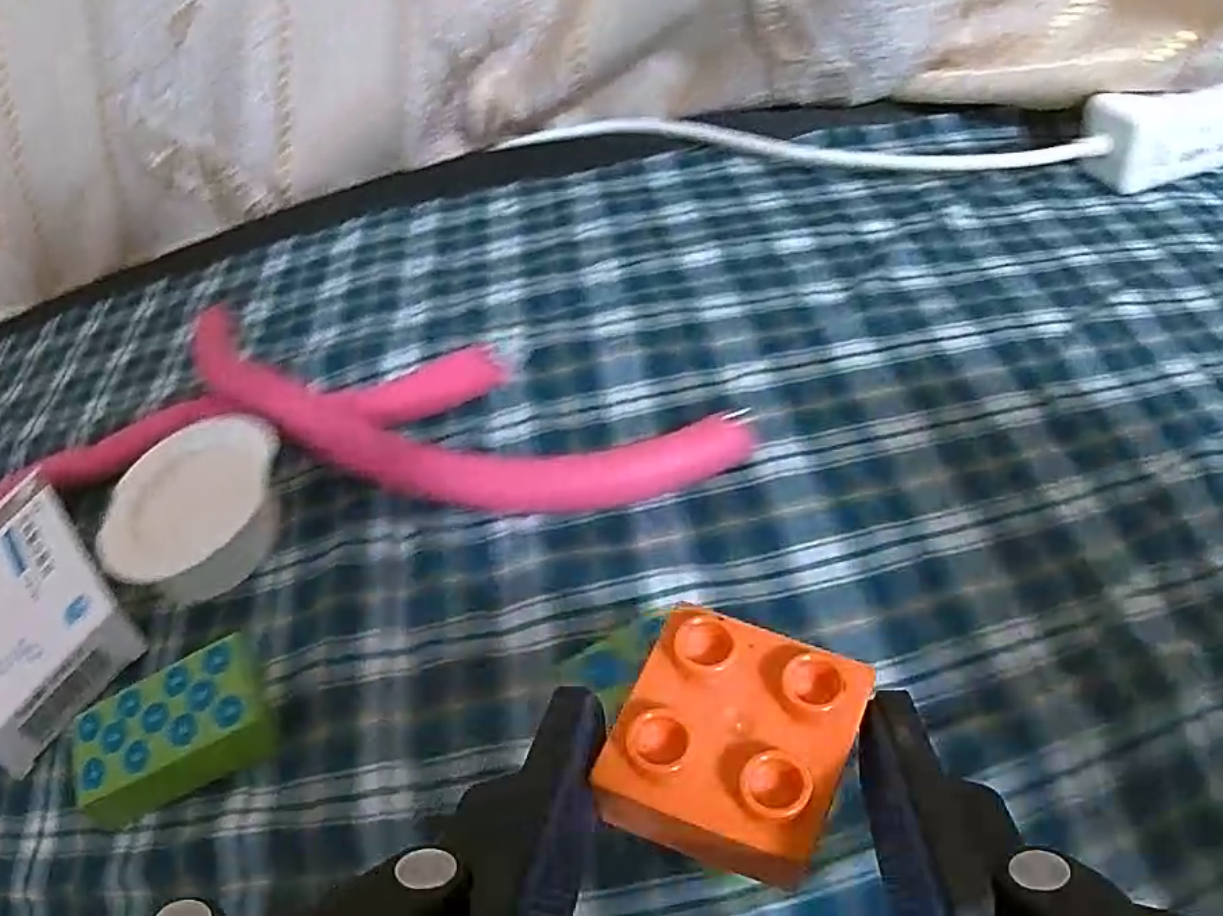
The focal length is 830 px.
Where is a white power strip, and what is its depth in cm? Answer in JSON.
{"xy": [1164, 137], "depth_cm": 34.3}
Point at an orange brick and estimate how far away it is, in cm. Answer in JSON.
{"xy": [720, 764], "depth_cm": 10.5}
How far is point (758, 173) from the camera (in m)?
0.37
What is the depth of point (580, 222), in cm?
34.5
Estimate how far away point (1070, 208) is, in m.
0.34
